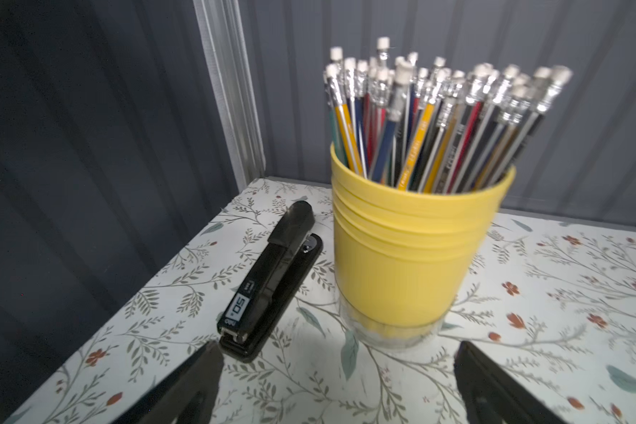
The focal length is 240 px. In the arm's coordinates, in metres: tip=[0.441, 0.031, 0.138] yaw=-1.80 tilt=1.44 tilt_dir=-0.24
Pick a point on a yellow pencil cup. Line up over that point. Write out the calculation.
Yellow pencil cup: pixel (410, 261)
Going straight down, the gripper lands: below the picture
Offset right in the picture ≈ 0.042 m
Offset up in the picture ≈ 0.050 m
Picture right, in the arm's axes = (cos(yaw), sin(yaw)) = (cos(-1.80), sin(-1.80)) = (-0.227, -0.974)
Picture up, in the arm's axes = (-sin(yaw), cos(yaw)) = (0.974, -0.227)
Move = offset right × picture right + offset up × picture up = 0.042 × (-0.227, -0.974) + 0.050 × (0.974, -0.227) = (0.039, -0.052) m
Goal = tip + move = (0.441, 0.031) + (0.039, -0.052) = (0.480, -0.021) m
Length of the move = √(0.039² + (-0.052)²) = 0.065 m
Lined up before the move (within 0.02 m)? 0.065 ≥ 0.02, so no
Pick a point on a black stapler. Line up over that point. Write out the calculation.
Black stapler: pixel (270, 280)
Going straight down, the gripper lands: below the picture
Offset right in the picture ≈ -0.057 m
Offset up in the picture ≈ 0.101 m
Picture right, in the arm's axes = (cos(yaw), sin(yaw)) = (cos(-1.80), sin(-1.80)) = (-0.227, -0.974)
Picture up, in the arm's axes = (-sin(yaw), cos(yaw)) = (0.974, -0.227)
Move = offset right × picture right + offset up × picture up = -0.057 × (-0.227, -0.974) + 0.101 × (0.974, -0.227) = (0.111, 0.033) m
Goal = tip + move = (0.441, 0.031) + (0.111, 0.033) = (0.552, 0.064) m
Length of the move = √(0.111² + 0.033²) = 0.116 m
Lined up before the move (within 0.02 m)? 0.116 ≥ 0.02, so no
